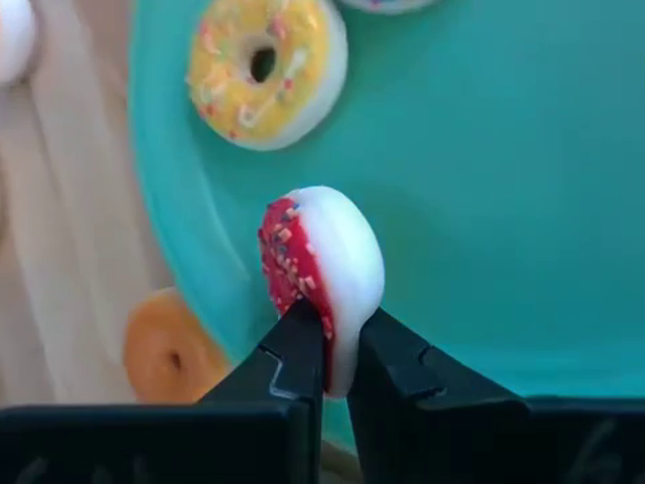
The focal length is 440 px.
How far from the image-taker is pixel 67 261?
0.657 ft

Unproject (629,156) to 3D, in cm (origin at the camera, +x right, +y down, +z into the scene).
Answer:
(6.7, -1.9, 9.9)

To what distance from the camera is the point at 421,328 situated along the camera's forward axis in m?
0.122

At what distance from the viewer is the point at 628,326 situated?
101mm

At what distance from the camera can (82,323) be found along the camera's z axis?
199 millimetres

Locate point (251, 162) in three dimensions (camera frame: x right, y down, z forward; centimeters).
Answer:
(-2.3, -2.6, 14.0)

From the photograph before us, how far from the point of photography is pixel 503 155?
0.363 ft

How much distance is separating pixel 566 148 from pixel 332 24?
64 millimetres

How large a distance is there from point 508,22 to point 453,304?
0.233 feet

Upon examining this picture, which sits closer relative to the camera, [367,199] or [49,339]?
[367,199]

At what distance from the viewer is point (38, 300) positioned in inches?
8.40

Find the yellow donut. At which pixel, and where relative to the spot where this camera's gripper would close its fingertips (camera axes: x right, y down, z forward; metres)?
(261,61), offset (-0.022, -0.070, 0.014)

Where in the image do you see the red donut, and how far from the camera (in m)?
[320,274], 0.084 m

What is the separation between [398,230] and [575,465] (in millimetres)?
90

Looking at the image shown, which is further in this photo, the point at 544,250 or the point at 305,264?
the point at 544,250

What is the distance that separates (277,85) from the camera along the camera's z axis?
0.118 m

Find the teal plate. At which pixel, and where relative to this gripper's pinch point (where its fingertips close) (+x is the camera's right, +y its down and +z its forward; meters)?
(569, 202), offset (0.053, -0.028, -0.005)

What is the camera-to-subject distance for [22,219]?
214mm

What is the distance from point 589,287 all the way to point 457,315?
0.101ft

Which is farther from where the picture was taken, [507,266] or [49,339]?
[49,339]
